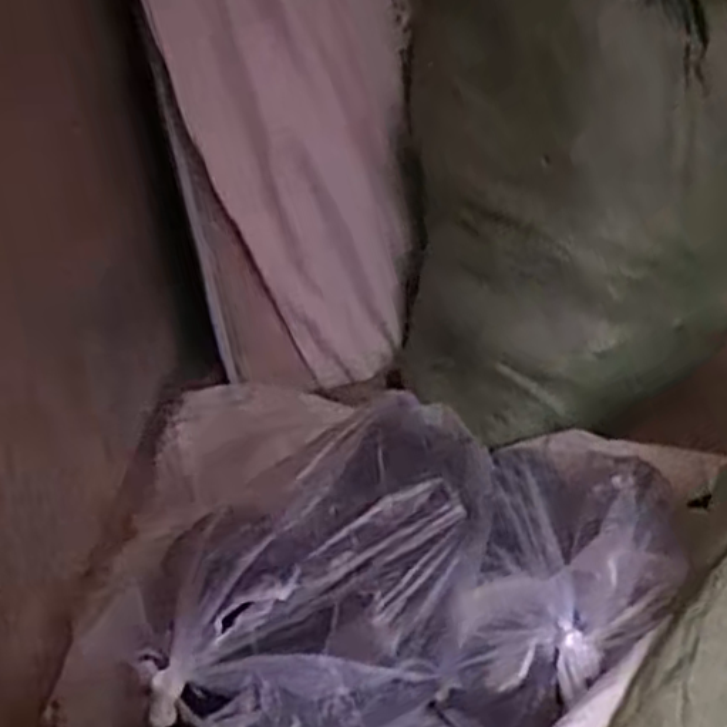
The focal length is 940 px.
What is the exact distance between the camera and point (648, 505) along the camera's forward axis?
42.83 inches

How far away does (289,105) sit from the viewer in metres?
0.93

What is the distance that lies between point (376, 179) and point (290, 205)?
11.8cm

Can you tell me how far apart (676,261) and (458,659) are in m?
0.77

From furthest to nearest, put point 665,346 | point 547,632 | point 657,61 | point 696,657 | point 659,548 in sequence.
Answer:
point 665,346 > point 657,61 > point 659,548 > point 547,632 > point 696,657

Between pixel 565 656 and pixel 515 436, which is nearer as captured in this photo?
pixel 565 656

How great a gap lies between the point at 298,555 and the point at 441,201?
615 millimetres

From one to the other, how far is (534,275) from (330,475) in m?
0.57

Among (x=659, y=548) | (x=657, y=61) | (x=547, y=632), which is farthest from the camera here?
(x=657, y=61)

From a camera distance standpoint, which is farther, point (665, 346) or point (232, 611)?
point (665, 346)

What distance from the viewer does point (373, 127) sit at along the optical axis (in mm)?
1072

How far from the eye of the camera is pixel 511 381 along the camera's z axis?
1.39m

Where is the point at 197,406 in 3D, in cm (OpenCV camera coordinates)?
(-28.0, 7.2, 161.1)

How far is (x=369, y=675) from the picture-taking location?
0.87m

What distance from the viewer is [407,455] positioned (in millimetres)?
959

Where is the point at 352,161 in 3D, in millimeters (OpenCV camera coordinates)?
(-13, -242, 1137)

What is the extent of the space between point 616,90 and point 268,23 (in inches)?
30.48

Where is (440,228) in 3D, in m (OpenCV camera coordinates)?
(0.110, -0.193, 1.349)

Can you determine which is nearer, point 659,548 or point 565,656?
point 565,656

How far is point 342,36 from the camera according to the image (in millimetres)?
821

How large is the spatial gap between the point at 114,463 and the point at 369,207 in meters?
0.76

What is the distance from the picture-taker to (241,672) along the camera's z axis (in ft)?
2.88

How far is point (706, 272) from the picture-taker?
145.3 centimetres
